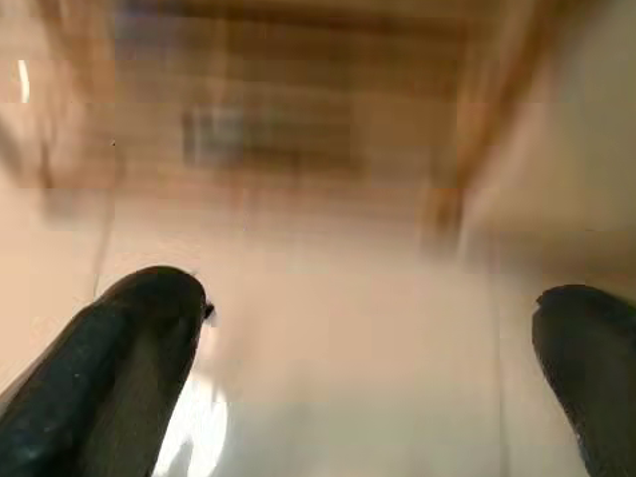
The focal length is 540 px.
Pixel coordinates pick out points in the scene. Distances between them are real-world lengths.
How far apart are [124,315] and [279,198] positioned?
2.496ft

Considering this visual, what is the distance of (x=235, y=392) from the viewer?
706 millimetres

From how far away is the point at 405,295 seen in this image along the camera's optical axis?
0.788m

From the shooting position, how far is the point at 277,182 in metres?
0.825

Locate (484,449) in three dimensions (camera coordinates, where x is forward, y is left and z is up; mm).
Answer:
(706, -221, -280)

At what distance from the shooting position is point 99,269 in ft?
2.519

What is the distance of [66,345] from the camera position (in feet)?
0.219

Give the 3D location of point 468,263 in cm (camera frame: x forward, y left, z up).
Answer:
(81.1, -22.7, -3.8)

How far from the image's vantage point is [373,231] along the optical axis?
32.55 inches

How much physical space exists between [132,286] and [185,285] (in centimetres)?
1.2

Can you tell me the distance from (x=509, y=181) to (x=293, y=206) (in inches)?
13.09

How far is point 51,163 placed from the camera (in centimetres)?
74.7

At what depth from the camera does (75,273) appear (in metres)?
0.761

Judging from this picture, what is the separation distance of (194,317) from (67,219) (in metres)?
0.783

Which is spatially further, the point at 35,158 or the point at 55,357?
the point at 35,158

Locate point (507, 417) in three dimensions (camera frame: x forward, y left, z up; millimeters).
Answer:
(723, -257, -243)

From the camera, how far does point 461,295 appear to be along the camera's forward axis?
2.595ft

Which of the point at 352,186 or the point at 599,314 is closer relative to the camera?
the point at 599,314

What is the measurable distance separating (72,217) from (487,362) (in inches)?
24.98

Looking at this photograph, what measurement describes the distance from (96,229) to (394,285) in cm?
44.4
